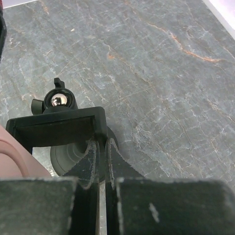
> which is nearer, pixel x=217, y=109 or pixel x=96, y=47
Pixel x=217, y=109.
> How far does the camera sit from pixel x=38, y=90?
375 millimeters.
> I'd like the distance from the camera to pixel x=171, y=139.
327 millimeters.
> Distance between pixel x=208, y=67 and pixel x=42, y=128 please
363 millimeters.
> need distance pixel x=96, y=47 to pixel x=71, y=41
63 millimeters.
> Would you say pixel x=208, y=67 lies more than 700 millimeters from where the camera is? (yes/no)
No.
